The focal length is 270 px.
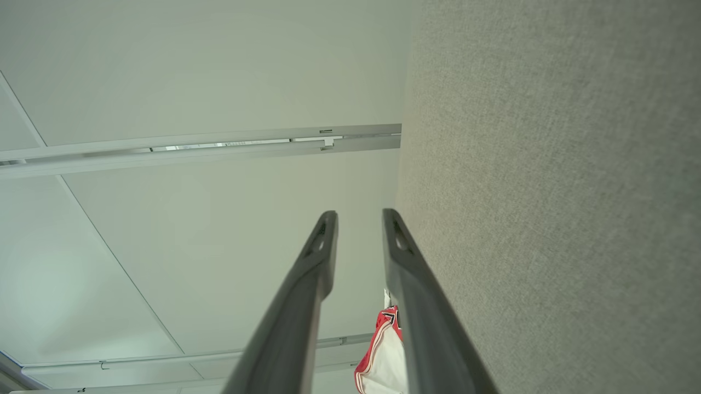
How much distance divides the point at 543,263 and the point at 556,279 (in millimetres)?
11

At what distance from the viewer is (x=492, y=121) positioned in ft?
0.620

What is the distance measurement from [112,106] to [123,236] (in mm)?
417

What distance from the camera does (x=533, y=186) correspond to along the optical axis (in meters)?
0.157

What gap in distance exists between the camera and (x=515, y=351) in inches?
7.16

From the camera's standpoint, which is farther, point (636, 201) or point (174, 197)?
point (174, 197)

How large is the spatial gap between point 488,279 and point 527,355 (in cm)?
5.3

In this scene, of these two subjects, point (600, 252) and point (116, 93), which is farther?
point (116, 93)

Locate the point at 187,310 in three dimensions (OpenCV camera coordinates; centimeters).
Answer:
(-64.3, 45.1, 105.8)

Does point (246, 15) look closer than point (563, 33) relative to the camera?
No

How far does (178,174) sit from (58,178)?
1.073 feet

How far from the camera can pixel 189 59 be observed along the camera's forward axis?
63.9 cm

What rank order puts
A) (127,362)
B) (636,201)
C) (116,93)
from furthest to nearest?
(127,362) → (116,93) → (636,201)

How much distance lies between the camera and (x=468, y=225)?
227 mm

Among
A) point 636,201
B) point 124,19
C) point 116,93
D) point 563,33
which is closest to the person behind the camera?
point 636,201

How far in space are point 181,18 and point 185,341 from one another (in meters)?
1.234

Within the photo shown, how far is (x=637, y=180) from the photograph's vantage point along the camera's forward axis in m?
0.104

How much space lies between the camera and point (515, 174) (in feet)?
0.558

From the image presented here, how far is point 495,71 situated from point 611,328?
6.33 inches

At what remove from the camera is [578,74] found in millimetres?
124

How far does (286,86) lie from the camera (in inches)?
27.22

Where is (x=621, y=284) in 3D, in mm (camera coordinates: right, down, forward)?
(119, 38, 113)

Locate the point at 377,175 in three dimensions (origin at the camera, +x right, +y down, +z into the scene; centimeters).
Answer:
(8.8, -6.5, 84.4)
